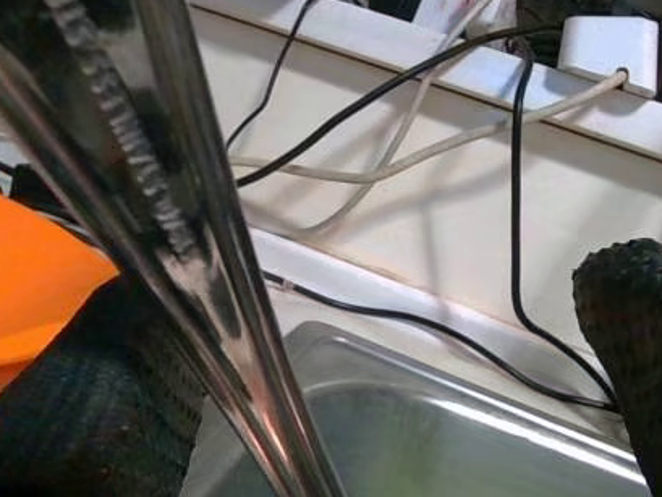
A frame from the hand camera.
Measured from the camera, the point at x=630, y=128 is 46 centimeters away.
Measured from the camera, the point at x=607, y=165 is 49 centimeters away.
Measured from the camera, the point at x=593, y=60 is 44 centimeters away.
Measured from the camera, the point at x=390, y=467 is 44 centimeters away.
